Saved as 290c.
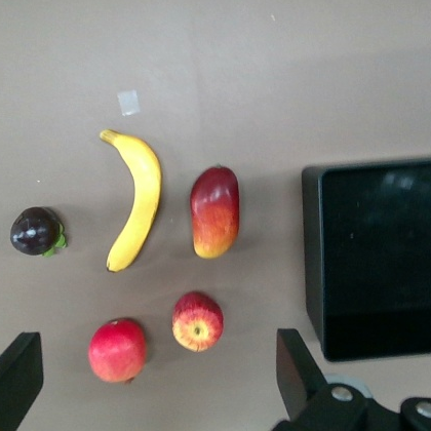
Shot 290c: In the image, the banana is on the left.
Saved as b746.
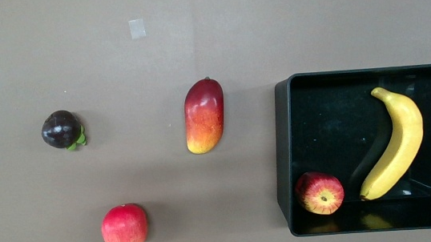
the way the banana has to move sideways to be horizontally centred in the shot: left.
